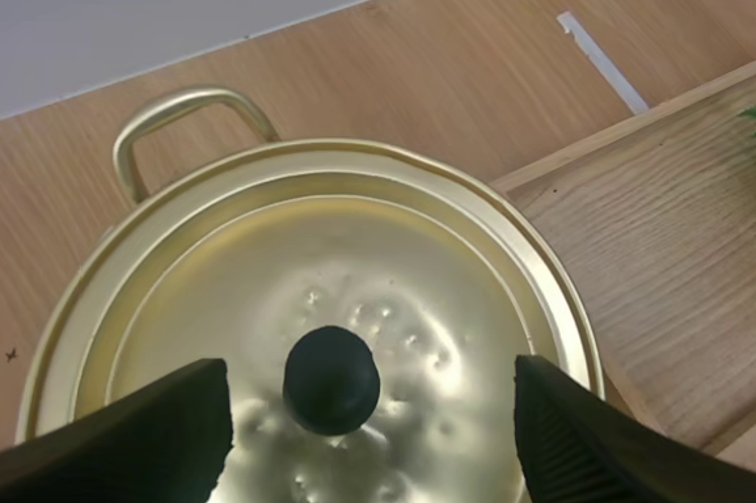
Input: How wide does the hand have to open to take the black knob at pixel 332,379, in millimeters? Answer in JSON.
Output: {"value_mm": 24}
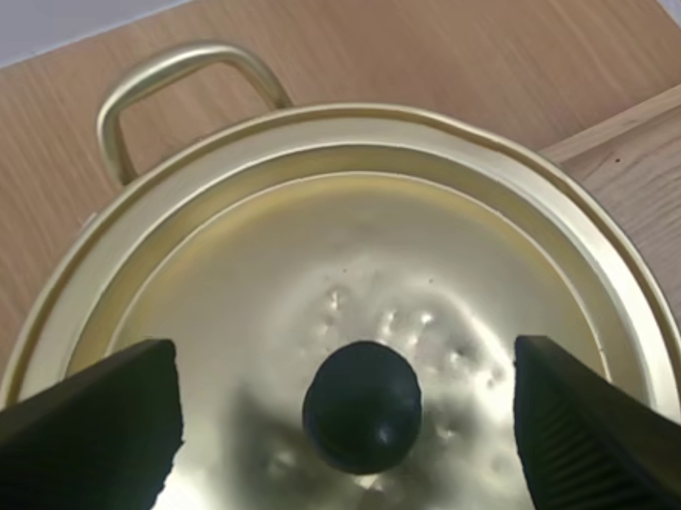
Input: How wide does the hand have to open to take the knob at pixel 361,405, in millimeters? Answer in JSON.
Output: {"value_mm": 25}
